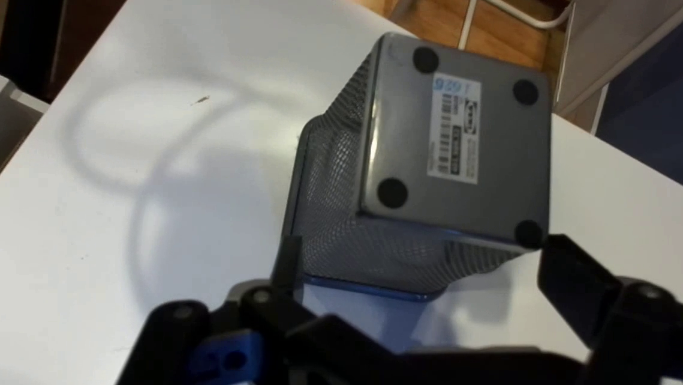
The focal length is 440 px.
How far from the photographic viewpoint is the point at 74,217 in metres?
0.22

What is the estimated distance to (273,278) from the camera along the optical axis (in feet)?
0.42

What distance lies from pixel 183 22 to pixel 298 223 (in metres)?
0.14

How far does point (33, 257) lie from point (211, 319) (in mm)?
152

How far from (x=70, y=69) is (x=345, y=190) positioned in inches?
42.30

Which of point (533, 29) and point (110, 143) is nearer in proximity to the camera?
point (110, 143)

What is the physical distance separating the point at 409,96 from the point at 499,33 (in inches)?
49.76

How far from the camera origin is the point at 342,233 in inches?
6.07

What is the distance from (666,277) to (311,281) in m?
0.24

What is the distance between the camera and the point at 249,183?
242mm

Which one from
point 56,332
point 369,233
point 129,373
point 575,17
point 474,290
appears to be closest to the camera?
point 129,373

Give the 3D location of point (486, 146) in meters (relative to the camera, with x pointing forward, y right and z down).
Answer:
(0.149, 0.049, -0.016)

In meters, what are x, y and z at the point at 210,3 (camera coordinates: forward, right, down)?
(0.263, -0.077, -0.111)

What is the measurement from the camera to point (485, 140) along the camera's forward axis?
0.490 ft

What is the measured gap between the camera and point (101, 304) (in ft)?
0.69

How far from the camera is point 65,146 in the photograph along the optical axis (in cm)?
22.6

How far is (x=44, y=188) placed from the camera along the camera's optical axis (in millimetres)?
219

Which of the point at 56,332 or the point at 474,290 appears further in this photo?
the point at 474,290

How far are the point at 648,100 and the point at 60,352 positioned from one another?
1.21 m

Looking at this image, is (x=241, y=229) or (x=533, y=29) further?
(x=533, y=29)

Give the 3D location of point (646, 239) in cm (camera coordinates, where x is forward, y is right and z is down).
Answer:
(29.4, 20.4, 3.1)

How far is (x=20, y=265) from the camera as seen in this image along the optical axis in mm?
209

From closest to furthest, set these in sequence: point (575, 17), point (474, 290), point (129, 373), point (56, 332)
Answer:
point (129, 373)
point (56, 332)
point (474, 290)
point (575, 17)
